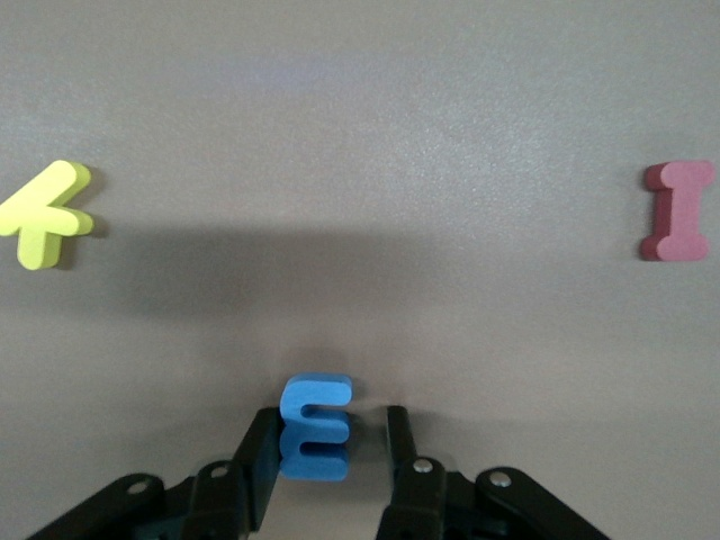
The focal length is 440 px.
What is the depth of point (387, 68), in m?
0.137
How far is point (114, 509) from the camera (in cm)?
9.9
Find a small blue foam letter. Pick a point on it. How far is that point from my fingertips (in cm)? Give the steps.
Where the fingertips would meet: at (333, 430), depth ≈ 16.4 cm
Small blue foam letter: at (313, 435), depth ≈ 14.6 cm
Ahead = object depth - fingertip depth = 14.6 - 16.4 = -1.8 cm
Right of the fingertips ≈ -0.6 cm
Down from the fingertips ≈ -0.4 cm
Total distance = √(ahead² + right² + down²) = √((-1.8)² + (-0.6)² + (-0.4)²) = 1.9 cm
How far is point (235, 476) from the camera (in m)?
0.114
